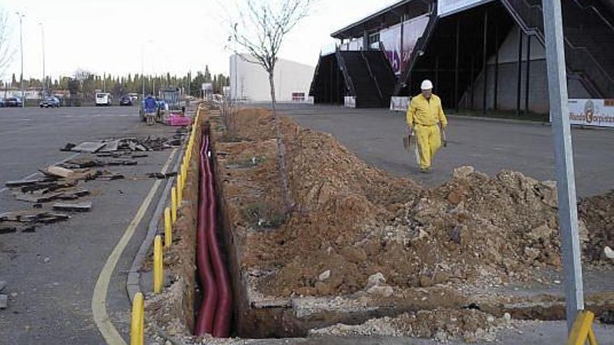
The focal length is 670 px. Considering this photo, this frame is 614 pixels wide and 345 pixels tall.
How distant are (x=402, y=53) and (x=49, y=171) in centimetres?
3884

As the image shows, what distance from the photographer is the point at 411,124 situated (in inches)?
505

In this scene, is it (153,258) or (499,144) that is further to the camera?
(499,144)

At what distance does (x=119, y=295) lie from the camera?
6152 mm

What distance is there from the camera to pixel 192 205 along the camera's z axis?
37.1 ft

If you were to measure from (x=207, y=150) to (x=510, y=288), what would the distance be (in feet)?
63.9

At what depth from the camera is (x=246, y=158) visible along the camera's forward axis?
1619 centimetres

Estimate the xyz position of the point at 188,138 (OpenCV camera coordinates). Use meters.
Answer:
(-4.56, -1.32, 25.97)

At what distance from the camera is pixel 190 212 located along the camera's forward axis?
1054 centimetres

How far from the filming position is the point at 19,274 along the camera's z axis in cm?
691

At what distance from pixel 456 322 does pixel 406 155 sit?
12.2 meters

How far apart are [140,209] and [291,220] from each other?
3.65 meters

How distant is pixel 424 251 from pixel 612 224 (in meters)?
2.24

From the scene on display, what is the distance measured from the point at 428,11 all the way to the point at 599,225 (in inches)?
1698

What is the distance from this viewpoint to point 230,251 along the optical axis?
9203mm

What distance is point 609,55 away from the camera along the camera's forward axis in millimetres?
30375

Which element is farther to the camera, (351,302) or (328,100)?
(328,100)

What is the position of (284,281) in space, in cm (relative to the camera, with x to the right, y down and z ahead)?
(-21, 103, 635)

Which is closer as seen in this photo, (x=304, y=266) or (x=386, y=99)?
(x=304, y=266)

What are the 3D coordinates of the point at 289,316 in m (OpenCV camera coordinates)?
(-0.15, 1.23, 5.74)

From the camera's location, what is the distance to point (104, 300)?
6.01 meters

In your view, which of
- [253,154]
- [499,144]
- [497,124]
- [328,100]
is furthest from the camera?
[328,100]

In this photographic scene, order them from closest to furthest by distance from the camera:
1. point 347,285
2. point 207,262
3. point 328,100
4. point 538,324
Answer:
point 538,324 < point 347,285 < point 207,262 < point 328,100
